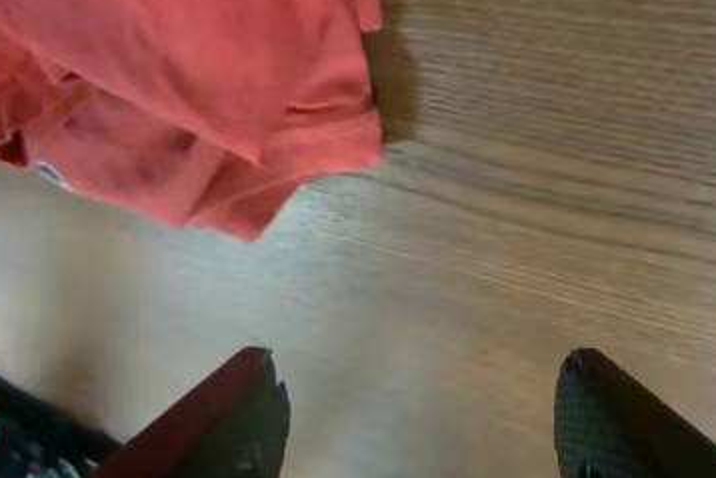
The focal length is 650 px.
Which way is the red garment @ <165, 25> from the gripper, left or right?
left
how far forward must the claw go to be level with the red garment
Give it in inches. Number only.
3.7
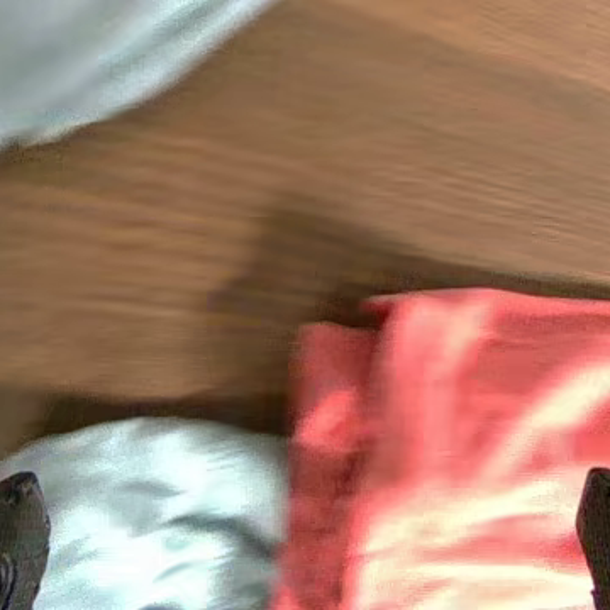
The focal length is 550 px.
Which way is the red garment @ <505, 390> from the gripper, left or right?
right
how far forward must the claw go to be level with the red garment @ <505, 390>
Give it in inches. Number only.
2.6
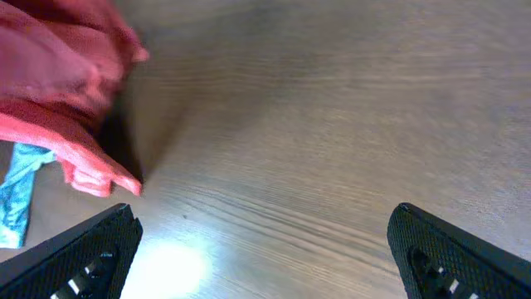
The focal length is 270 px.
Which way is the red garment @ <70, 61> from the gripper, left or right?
left
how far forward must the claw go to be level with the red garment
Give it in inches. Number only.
11.8
